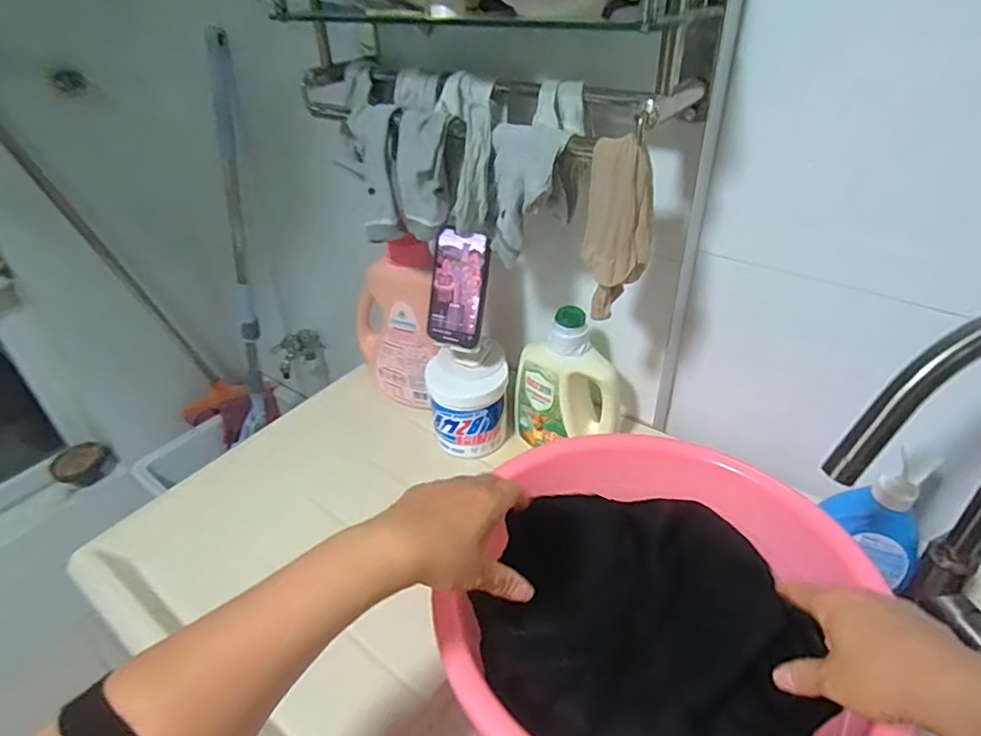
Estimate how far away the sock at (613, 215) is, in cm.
53.9
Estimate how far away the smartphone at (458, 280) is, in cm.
73.6
